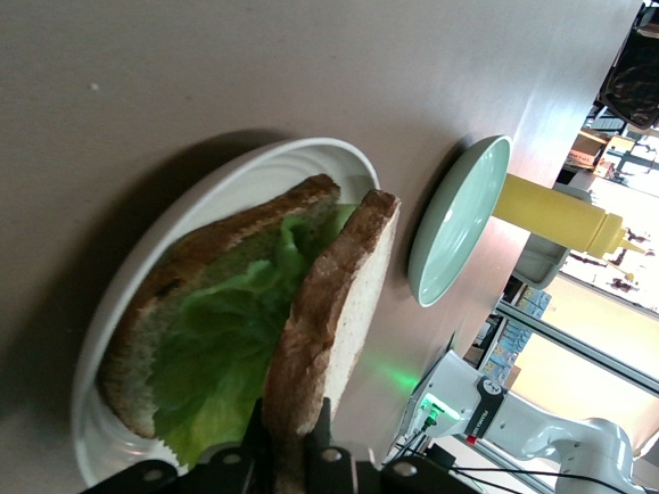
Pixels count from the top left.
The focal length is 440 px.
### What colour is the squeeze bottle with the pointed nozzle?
The squeeze bottle is yellow.

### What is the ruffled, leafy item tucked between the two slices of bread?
A lettuce leaf

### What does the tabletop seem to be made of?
The tabletop seems to be made of brushed metal, such as stainless steel.

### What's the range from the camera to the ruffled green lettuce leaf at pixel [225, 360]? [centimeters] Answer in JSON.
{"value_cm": 19.2}

